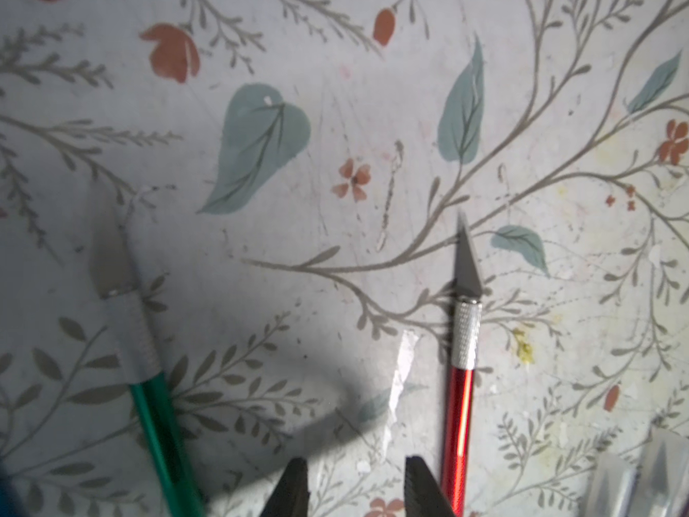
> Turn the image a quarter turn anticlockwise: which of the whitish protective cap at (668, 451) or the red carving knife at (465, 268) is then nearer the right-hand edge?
the whitish protective cap
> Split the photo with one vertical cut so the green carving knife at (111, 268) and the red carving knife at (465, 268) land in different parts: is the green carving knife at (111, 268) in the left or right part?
left
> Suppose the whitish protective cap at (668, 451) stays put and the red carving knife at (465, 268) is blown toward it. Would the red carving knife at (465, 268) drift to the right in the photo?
yes
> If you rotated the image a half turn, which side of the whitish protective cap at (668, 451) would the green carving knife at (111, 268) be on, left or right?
right
